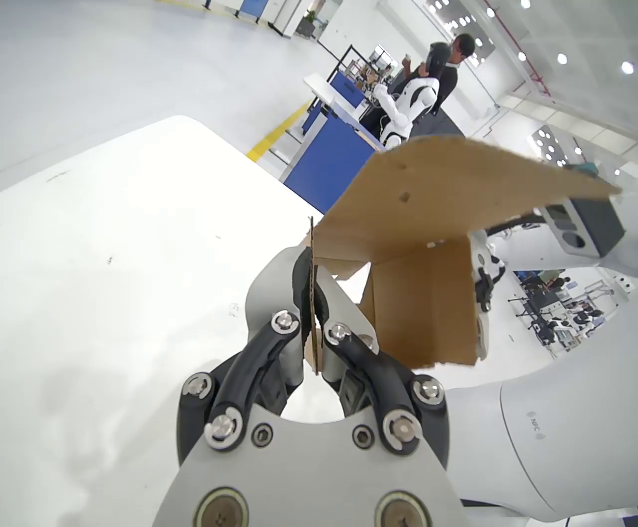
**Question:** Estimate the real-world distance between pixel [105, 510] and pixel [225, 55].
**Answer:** Roughly 424.0 cm in a straight line.

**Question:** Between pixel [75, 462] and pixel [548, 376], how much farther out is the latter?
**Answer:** Pixel [548, 376] is 16.9 cm farther back.

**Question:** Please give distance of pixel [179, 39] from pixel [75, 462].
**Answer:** ~369.7 cm

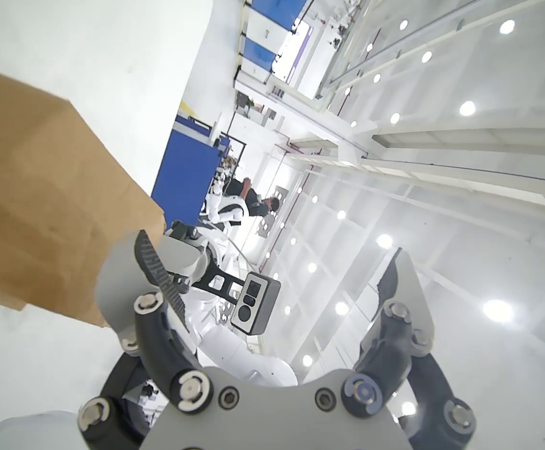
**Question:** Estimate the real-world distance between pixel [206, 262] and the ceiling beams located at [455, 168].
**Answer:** Roughly 729.8 cm in a straight line.

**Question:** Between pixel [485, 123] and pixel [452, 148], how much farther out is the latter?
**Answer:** Pixel [452, 148] is 124.3 cm farther back.

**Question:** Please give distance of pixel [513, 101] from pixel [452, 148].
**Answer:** ~173.1 cm

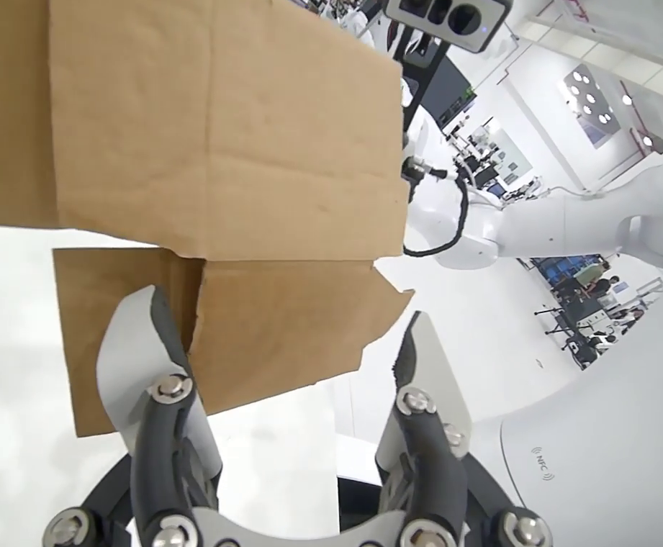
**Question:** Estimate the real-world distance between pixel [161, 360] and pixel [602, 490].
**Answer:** Roughly 45.1 cm in a straight line.

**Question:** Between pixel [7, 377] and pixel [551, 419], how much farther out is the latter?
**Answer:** Pixel [551, 419] is 16.6 cm farther back.

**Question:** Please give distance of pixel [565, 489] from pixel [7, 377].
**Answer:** ~55.9 cm

